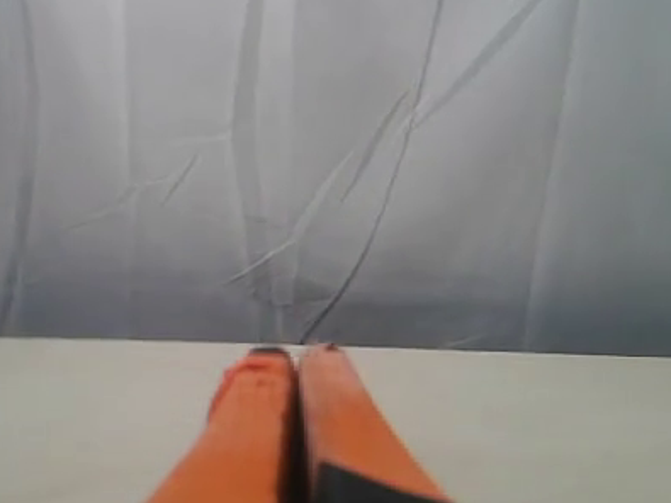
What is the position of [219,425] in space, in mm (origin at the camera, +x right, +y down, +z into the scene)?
(-13, 19, 94)

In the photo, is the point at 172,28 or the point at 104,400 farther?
the point at 172,28

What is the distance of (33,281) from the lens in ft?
2.45

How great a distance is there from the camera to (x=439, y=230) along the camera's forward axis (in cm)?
81.8

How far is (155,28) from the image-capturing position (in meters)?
0.69

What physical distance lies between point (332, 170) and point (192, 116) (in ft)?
0.46

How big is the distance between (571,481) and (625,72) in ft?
1.26

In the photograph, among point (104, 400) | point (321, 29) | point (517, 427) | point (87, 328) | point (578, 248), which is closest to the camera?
point (104, 400)

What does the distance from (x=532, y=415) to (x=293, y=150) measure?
0.30m

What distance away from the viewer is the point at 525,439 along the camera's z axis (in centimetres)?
65.0

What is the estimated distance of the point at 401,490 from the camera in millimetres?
83

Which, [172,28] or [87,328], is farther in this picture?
[87,328]

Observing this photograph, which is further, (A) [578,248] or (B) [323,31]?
(A) [578,248]

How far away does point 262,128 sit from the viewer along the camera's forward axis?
74.4 cm

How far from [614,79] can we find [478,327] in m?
0.28

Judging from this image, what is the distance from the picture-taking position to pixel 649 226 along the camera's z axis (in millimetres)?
857

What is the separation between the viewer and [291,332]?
0.83 meters

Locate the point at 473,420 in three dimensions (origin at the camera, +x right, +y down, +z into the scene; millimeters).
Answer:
(105, 129, 666)

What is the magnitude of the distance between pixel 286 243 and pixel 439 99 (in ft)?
0.64

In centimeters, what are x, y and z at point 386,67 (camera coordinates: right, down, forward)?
(4.6, -16.5, 74.3)

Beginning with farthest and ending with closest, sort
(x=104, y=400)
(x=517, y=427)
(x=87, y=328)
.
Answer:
(x=87, y=328) → (x=517, y=427) → (x=104, y=400)

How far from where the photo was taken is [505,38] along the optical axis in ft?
2.47

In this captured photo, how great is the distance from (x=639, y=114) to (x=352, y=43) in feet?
0.94
